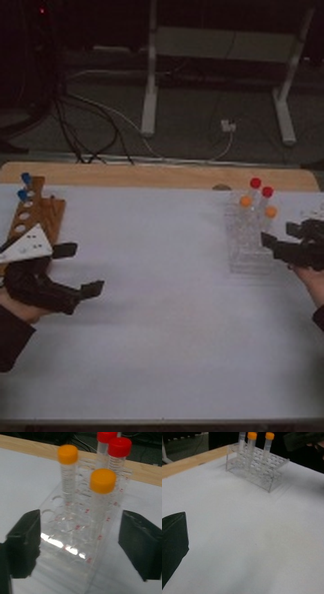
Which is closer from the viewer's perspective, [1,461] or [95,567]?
[95,567]

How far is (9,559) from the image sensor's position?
6.4 centimetres

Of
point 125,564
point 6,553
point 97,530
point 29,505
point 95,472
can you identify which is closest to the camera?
point 6,553

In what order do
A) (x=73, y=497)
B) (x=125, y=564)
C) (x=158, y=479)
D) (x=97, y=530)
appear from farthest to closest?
(x=158, y=479) → (x=125, y=564) → (x=73, y=497) → (x=97, y=530)

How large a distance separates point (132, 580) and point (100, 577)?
0.039 metres

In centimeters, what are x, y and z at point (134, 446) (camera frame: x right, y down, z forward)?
(55.1, -69.0, 157.8)

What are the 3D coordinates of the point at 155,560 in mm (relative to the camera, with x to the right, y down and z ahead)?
(35, 23, 74)

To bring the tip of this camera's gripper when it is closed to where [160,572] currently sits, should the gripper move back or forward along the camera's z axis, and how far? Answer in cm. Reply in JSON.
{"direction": "back", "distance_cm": 3.5}

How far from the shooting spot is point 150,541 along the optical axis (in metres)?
0.074

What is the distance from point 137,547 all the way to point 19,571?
2.50 inches

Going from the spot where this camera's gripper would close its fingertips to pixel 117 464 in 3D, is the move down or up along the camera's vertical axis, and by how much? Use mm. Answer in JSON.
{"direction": "up", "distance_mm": 55}

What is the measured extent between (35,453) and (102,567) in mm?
351

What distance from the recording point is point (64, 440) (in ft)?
5.306

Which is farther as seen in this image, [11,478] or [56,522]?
[11,478]

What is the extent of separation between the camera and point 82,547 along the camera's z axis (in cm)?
13.5

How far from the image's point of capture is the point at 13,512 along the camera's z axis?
0.812ft

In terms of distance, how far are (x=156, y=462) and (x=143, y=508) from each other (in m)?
1.356

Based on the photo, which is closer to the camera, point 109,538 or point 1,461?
point 109,538

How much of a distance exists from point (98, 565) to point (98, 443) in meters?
0.152

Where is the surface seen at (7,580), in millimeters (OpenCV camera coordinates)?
(-25, 23, 47)

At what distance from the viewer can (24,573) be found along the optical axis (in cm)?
7.1

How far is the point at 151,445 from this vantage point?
1.590m

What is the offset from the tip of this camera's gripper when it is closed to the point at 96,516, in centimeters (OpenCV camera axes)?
(1.9, -0.3, 4.2)

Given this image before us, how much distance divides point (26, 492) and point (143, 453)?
1515 mm

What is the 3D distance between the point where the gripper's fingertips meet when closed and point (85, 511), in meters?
0.051

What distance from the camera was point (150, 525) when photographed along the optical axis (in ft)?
0.270

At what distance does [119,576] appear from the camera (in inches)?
7.46
